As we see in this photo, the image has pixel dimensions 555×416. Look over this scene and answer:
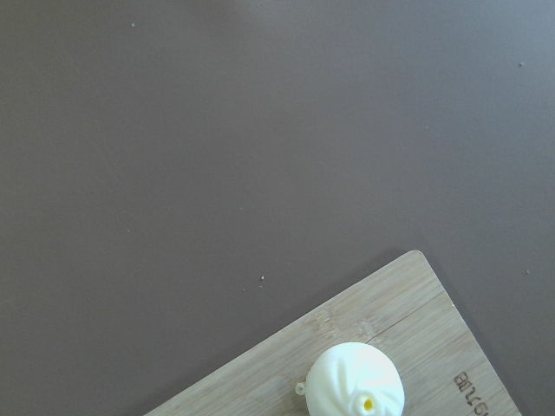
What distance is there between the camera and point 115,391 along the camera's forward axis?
26.1 centimetres

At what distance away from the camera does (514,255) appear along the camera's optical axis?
31.0 centimetres

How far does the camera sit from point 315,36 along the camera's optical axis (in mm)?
320

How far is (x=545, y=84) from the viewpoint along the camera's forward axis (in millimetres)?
338

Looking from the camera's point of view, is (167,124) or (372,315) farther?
(167,124)

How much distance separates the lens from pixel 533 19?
0.348 meters

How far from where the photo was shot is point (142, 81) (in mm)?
297

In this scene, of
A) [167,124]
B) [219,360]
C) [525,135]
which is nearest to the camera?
[219,360]

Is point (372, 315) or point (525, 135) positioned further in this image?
point (525, 135)

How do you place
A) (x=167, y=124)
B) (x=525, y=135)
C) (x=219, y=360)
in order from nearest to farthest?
(x=219, y=360), (x=167, y=124), (x=525, y=135)

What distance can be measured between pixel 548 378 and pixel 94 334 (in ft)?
1.066

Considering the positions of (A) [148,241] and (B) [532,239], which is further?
(B) [532,239]

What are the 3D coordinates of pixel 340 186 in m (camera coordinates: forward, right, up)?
(0.302, 0.047, 0.018)

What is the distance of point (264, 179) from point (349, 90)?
3.91 inches

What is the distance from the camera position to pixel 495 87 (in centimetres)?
33.1

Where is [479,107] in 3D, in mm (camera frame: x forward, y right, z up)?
(327, 164, 84)

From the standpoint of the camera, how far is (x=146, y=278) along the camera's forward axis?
10.83 inches

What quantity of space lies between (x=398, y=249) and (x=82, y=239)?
22.4cm

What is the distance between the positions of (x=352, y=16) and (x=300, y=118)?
9.9cm

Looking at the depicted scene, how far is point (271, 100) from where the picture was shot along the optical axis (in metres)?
0.306

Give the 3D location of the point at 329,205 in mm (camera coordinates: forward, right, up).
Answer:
(299, 38, 3)

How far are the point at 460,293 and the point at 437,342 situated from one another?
0.047m

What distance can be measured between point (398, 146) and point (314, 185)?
0.075m
